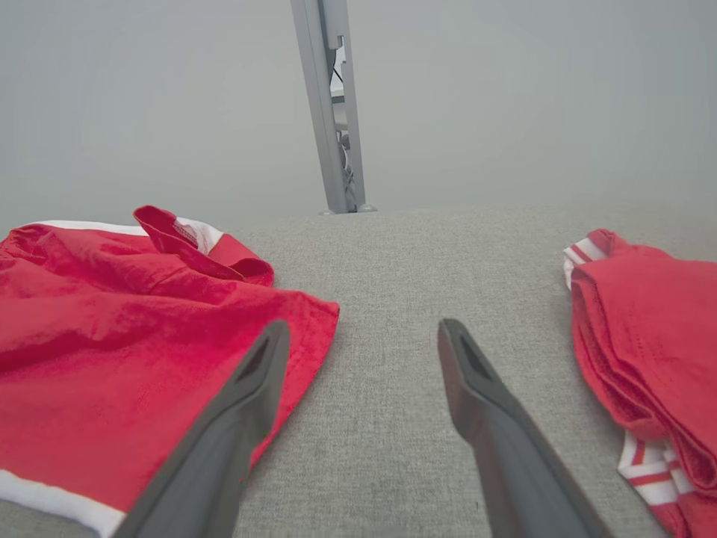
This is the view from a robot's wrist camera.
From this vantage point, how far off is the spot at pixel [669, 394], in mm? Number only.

145

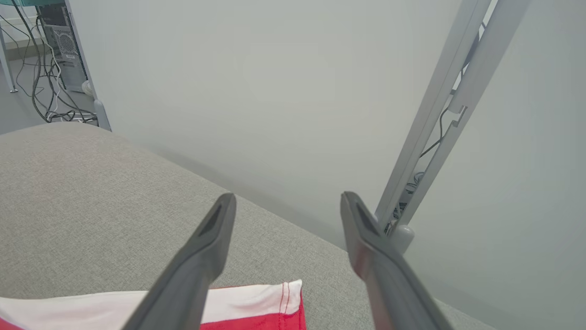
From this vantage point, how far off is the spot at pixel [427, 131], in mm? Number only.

442

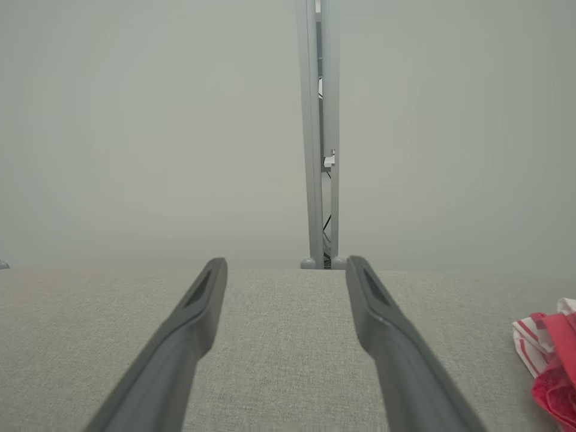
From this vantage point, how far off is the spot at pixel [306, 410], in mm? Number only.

212

